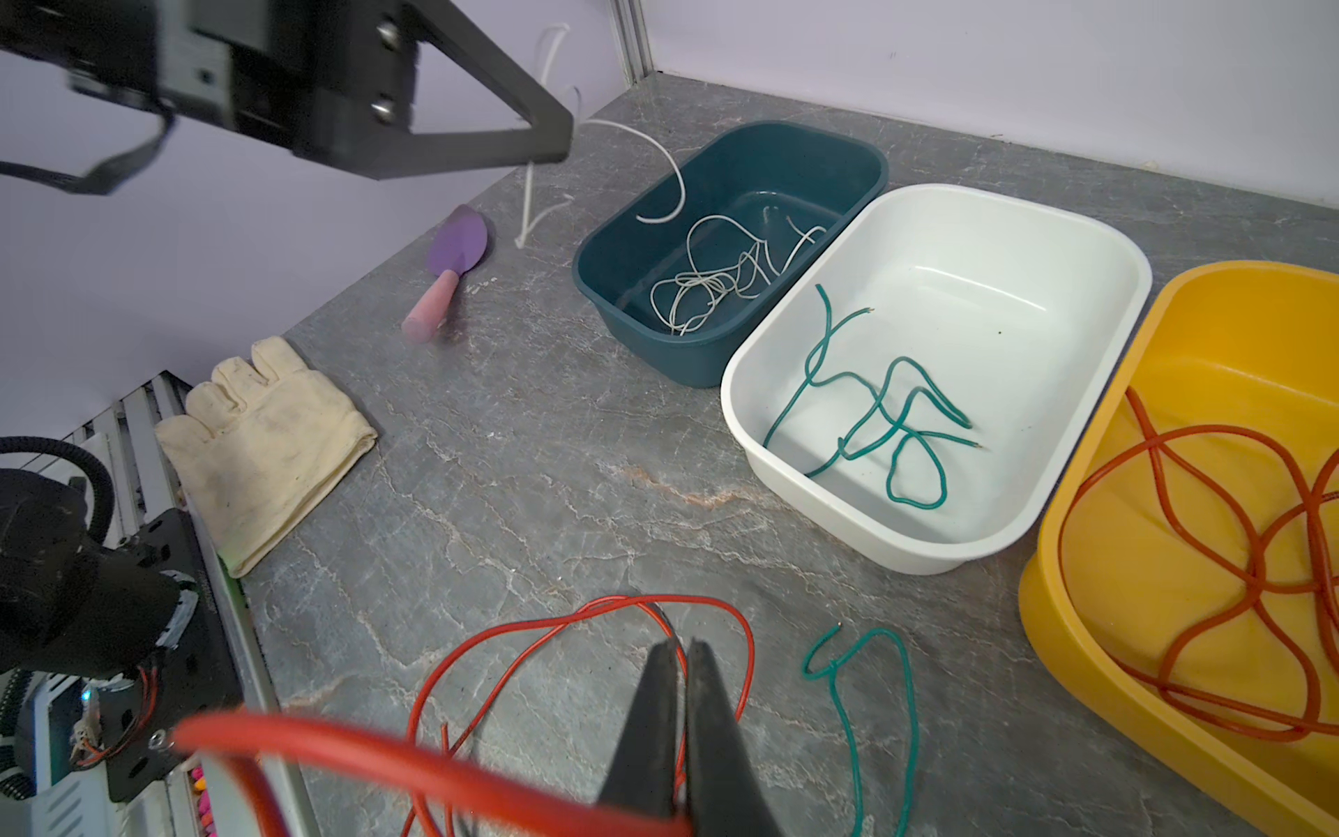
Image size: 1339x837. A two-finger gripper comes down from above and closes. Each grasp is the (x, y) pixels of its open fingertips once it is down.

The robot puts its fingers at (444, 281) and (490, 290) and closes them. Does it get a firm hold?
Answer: No

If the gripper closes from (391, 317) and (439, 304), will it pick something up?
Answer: No

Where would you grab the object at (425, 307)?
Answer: [[407, 347], [455, 339]]

